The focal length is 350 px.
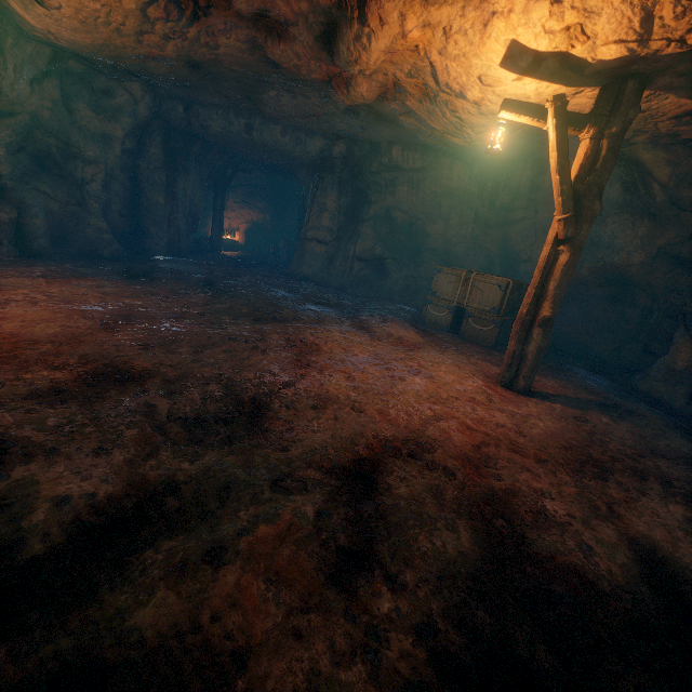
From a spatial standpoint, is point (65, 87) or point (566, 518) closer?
point (566, 518)

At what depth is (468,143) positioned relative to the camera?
774 cm

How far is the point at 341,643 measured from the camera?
5.49ft

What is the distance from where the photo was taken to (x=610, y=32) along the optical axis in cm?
398

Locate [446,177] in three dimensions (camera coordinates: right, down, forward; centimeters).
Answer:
(338, -568, 1170)

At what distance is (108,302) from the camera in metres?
6.20

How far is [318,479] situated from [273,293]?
25.6 feet

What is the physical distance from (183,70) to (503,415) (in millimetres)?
9476

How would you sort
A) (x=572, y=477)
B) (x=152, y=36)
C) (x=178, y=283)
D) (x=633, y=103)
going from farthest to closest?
(x=178, y=283) > (x=152, y=36) > (x=633, y=103) > (x=572, y=477)

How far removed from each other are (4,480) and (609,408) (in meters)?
7.77

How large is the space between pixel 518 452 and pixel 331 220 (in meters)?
11.0

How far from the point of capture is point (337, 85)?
22.6 ft

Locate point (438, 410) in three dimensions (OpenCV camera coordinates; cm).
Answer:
(123, 85, 460)

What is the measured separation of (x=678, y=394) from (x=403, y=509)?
738 cm

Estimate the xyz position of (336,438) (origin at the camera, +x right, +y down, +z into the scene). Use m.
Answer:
(-0.09, 0.94, 3.51)

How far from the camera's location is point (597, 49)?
4246 mm

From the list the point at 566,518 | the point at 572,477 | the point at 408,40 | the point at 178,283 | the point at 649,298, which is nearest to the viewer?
the point at 566,518

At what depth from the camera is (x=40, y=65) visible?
26.2ft

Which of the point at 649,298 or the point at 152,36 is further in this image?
the point at 649,298

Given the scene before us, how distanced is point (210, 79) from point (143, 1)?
326 centimetres

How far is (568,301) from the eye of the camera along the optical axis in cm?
1070

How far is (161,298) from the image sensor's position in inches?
277

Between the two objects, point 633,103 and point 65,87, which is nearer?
point 633,103
